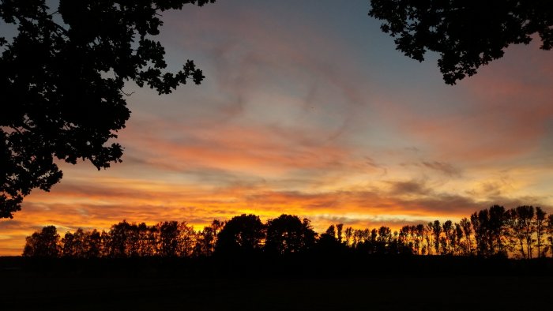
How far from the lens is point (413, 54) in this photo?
11.4m

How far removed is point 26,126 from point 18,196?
6.80 metres

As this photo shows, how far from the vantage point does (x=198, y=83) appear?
415 inches

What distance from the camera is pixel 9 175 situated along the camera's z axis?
12.1 m

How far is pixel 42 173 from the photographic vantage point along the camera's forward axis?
13.1 metres

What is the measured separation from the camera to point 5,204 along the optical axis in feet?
51.0

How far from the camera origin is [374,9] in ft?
38.3

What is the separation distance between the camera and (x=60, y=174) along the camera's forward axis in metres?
13.7

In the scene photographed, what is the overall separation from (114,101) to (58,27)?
2.11 metres

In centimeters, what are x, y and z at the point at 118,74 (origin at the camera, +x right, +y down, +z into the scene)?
(-397, -204, 1019)

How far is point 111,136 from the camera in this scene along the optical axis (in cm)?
1098

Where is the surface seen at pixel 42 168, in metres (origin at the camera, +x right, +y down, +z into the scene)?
(-7.31, 0.41, 12.62)

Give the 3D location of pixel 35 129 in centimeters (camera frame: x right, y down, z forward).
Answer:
(-636, -70, 1066)

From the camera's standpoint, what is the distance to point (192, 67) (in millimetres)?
10461
